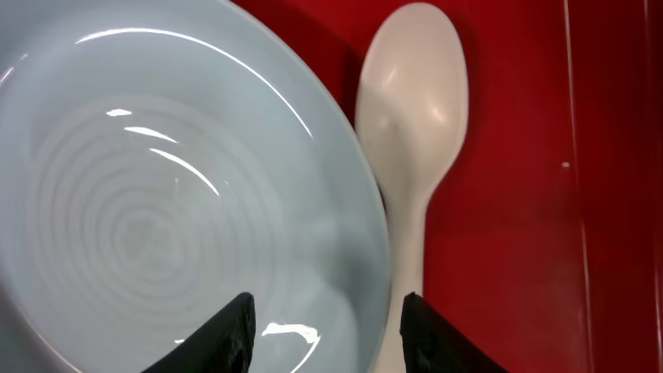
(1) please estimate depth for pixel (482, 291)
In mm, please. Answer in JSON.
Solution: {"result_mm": 118}
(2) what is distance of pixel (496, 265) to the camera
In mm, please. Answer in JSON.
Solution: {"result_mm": 116}
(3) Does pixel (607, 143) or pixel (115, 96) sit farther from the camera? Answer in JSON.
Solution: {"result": "pixel (115, 96)"}
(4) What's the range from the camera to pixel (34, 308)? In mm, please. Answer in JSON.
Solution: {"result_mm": 151}
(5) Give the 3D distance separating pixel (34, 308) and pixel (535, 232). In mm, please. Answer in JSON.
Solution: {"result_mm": 210}
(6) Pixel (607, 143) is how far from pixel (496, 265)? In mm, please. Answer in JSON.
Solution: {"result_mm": 50}
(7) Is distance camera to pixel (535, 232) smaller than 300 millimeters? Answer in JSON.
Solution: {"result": true}
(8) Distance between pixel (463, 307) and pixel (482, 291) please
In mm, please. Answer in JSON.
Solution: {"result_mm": 9}
